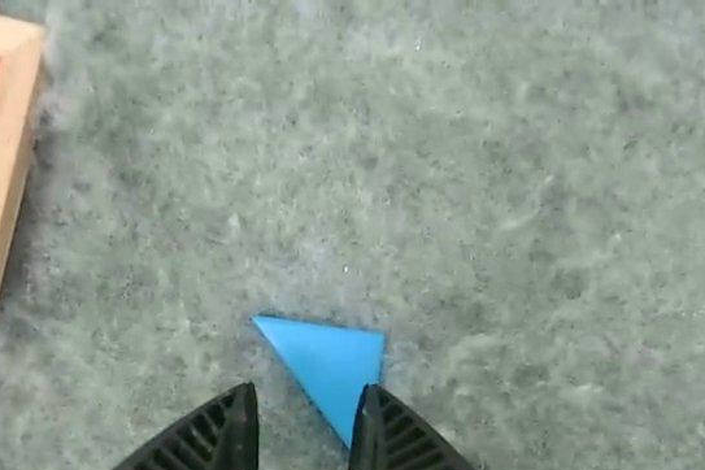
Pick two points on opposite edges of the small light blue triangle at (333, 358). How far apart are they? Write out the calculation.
Actual size ≈ 2.3 cm
Opposite edges: (300, 384), (371, 331)
Apparent size = √((371 - 300)² + (384 - 331)²) = 89 px
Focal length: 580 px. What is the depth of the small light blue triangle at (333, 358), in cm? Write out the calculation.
Depth = focal length · actual size / apparent size = 580 · 2.3 / 89 = 15.0 cm
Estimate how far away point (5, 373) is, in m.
0.144
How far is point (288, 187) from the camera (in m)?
0.159
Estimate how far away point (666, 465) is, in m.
0.169
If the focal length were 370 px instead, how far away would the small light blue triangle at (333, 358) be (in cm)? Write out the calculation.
Depth = focal length · actual size / apparent size = 370 · 2.3 / 89 = 9.6 cm
